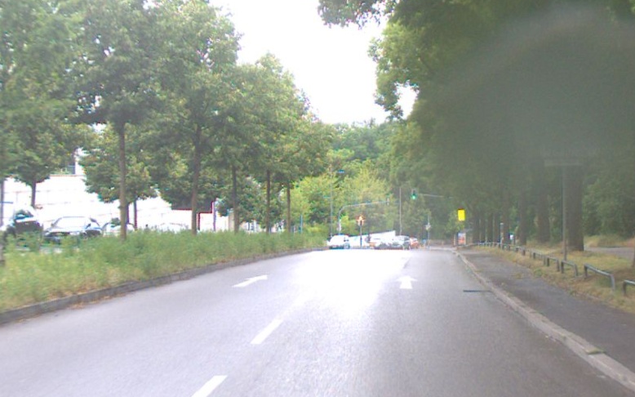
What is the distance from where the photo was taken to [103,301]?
70.3 feet

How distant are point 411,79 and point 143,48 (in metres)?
16.0

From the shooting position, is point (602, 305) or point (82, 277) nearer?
point (602, 305)

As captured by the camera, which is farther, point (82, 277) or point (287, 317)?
point (82, 277)

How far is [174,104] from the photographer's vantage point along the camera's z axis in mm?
31573

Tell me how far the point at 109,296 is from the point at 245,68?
54.7ft

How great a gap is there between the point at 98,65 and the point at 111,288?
416 inches

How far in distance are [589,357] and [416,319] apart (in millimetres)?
4937

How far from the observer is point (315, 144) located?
56.3 metres

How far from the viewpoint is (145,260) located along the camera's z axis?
87.1 feet

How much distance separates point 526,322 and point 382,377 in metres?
6.32

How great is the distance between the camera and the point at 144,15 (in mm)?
28710

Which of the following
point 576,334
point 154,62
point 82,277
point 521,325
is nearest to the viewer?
point 576,334

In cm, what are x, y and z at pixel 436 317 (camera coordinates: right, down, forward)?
(169, 161, 1866)

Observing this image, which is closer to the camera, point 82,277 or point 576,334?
point 576,334

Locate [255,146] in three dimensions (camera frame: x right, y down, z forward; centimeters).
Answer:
(-217, -175, 4683)

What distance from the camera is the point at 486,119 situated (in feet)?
153

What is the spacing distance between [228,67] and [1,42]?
645 inches

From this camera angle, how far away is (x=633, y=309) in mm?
17906

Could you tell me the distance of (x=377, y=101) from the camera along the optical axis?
4539cm

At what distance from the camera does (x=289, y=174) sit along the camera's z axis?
55288 millimetres

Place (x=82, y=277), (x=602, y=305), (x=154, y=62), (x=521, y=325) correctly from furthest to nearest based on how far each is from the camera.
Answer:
(x=154, y=62)
(x=82, y=277)
(x=602, y=305)
(x=521, y=325)

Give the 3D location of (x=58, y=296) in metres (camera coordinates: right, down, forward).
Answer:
(-3.85, 1.40, 19.92)
